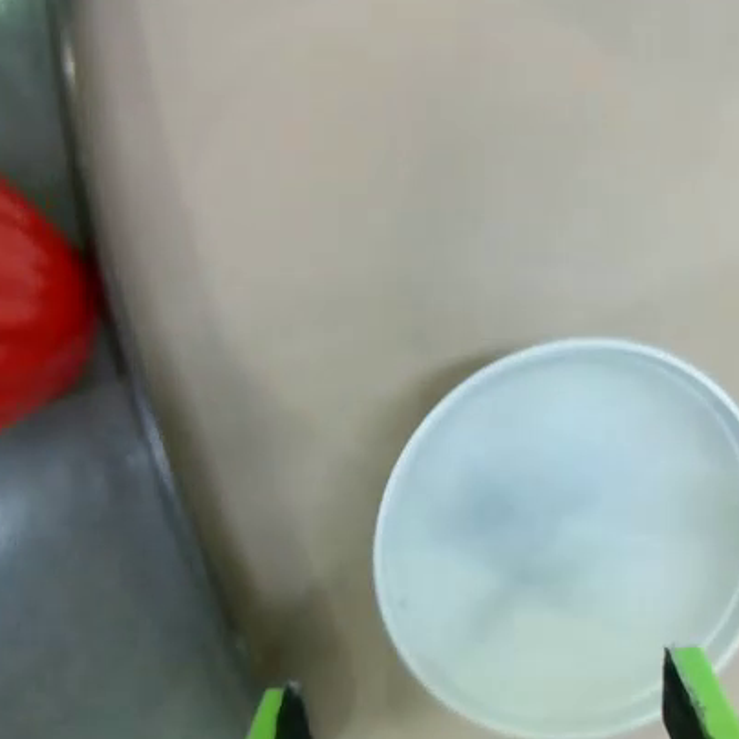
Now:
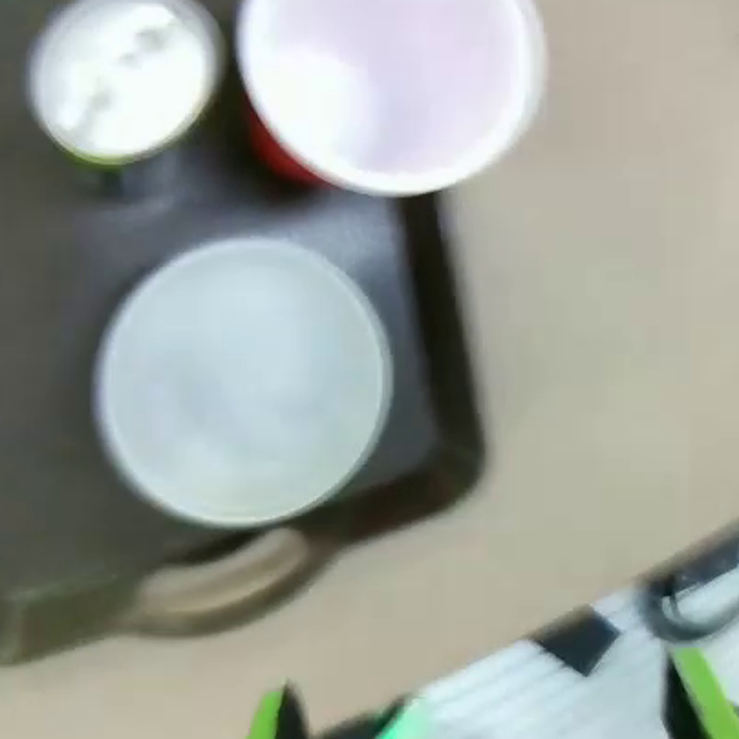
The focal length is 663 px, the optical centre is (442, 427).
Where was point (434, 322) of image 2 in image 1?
[218, 620]
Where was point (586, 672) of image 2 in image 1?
out of view
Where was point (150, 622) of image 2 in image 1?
out of view
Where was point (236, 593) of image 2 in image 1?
out of view
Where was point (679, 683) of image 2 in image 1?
on the gripper
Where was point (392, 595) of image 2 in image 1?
out of view
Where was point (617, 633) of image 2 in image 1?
out of view
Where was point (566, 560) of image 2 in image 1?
out of view
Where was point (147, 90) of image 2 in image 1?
out of view
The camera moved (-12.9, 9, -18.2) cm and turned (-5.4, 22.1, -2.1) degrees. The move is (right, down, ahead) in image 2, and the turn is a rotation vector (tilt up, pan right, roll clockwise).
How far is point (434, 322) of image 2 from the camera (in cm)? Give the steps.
In image 1: (218, 620)
Lens distortion: too large to triangulate
Estimated depth ≈ 33.1 cm
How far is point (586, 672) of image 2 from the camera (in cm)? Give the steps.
In image 1: out of view, so can't triangulate
Estimated depth ≈ 66.9 cm
